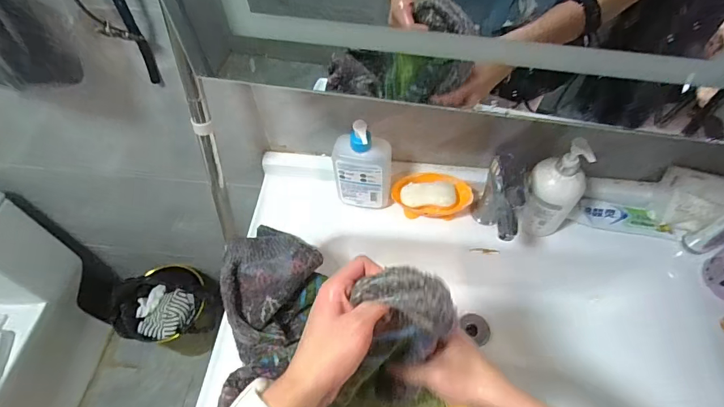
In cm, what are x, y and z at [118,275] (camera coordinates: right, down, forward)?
(-69.3, 20.4, 120.4)

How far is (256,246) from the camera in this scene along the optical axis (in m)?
0.655

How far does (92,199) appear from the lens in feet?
3.467

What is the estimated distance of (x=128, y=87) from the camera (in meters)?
0.643

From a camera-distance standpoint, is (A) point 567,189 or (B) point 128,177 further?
(B) point 128,177

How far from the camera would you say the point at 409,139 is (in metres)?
0.687

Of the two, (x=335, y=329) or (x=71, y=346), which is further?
(x=71, y=346)

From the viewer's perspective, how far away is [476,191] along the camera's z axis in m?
0.715

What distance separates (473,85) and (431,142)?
0.116 metres

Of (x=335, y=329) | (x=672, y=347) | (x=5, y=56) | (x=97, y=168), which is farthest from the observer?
(x=97, y=168)

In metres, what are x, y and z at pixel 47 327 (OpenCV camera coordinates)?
(-0.834, 0.329, 1.123)

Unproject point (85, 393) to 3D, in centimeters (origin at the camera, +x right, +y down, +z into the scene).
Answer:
(-84.3, 57.8, 129.1)

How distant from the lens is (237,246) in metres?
0.654

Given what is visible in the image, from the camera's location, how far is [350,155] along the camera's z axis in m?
0.626

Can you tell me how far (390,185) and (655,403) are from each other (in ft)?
1.676

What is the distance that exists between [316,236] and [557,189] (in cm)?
39.8

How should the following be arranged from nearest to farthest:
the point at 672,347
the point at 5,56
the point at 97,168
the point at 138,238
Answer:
1. the point at 5,56
2. the point at 672,347
3. the point at 97,168
4. the point at 138,238

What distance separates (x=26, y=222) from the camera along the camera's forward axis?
101.5 centimetres

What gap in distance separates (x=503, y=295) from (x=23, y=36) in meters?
0.828

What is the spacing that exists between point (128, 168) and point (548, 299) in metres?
0.957

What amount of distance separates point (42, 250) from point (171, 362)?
513mm

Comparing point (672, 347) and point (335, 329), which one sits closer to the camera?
point (335, 329)

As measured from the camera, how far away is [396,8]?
1.830ft
